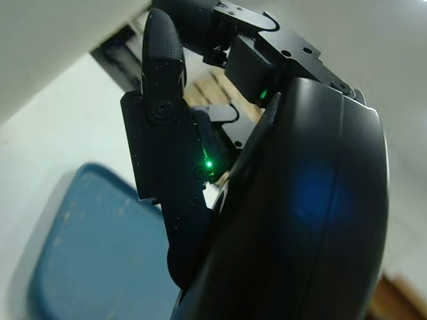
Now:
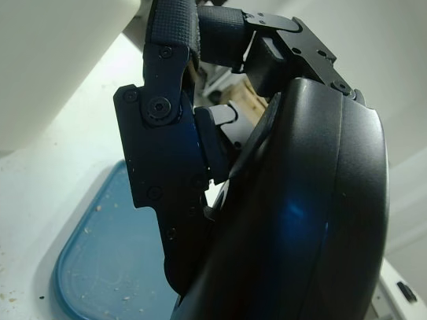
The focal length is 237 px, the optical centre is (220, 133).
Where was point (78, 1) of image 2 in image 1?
[86, 39]
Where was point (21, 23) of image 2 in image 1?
[24, 52]
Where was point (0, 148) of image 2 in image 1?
out of view
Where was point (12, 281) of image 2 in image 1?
out of view
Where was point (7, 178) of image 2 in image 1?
out of view
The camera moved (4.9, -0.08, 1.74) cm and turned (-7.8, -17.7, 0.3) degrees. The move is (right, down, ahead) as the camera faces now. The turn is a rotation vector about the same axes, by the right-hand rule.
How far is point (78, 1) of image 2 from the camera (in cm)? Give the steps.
Same point in image 1: (86, 39)
Lens distortion: small
Without the rotation = (86, 39) rotated by (7.8, 17.7, -0.3) degrees = (165, 13)
Disparity in x = 165 - 78 = 87 px
Pixels from centre = 165 - 220 = -55 px
Depth = (focal length * move right - pixels from centre * move ahead) / disparity = (237 * 4.9 - (-55) * 1.74) / 87 = (1161.3 - (-95.7)) / 87 = 1257 / 87 = 14.4 cm
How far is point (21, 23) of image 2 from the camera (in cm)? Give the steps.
Same point in image 1: (24, 52)
Lens distortion: small
Without the rotation = (24, 52) rotated by (7.8, 17.7, -0.3) degrees = (118, 33)
Disparity in x = 118 - 21 = 97 px
Pixels from centre = 118 - 220 = -102 px
Depth = (focal length * move right - pixels from centre * move ahead) / disparity = (237 * 4.9 - (-102) * 1.74) / 97 = (1161.3 - (-177.48)) / 97 = 1338.78 / 97 = 13.8 cm
